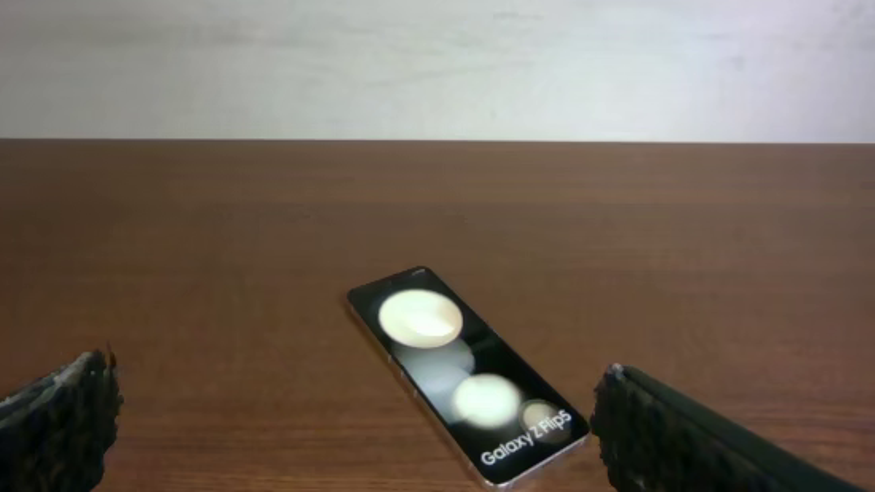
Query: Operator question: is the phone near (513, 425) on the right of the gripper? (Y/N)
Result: Y
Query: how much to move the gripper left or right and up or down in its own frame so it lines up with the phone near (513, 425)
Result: Right by 81 millimeters, down by 160 millimeters.
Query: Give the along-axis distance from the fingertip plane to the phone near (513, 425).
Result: Roughly 130 millimeters.
